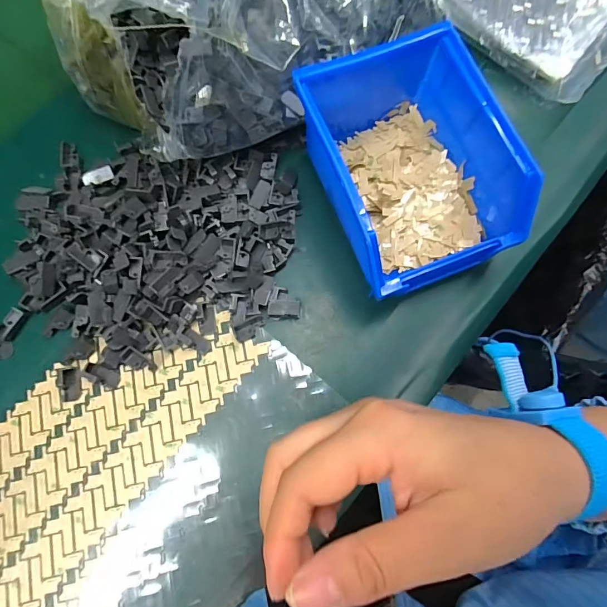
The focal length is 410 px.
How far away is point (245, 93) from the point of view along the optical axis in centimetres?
27.3

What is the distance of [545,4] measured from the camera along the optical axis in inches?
12.98

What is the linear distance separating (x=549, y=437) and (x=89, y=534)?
0.841 feet

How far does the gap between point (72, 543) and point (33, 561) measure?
0.023 metres

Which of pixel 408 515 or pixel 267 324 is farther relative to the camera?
pixel 267 324

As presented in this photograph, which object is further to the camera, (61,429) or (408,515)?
(61,429)

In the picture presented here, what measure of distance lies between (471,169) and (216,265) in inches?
7.14

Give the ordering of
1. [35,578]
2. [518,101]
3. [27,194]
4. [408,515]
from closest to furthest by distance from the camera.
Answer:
1. [408,515]
2. [35,578]
3. [27,194]
4. [518,101]

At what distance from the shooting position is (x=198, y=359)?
274 mm

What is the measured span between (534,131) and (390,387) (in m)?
0.238

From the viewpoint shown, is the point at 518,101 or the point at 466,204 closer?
the point at 466,204

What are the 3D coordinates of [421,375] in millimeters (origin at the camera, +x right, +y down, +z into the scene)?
(77, 47, 270)

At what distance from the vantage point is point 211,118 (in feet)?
0.909

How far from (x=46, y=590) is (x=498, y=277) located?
0.345 m

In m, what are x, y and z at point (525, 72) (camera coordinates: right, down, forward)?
(0.175, -0.181, 0.323)

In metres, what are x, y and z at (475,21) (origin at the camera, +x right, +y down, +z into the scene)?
(0.135, -0.220, 0.322)

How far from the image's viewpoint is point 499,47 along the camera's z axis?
32.1 cm

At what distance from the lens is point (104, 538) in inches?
9.76

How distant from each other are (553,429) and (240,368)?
179mm

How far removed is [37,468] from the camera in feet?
0.841

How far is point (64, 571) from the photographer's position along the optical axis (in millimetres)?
243

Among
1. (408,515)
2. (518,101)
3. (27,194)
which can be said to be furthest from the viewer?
(518,101)

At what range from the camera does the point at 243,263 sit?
281 millimetres
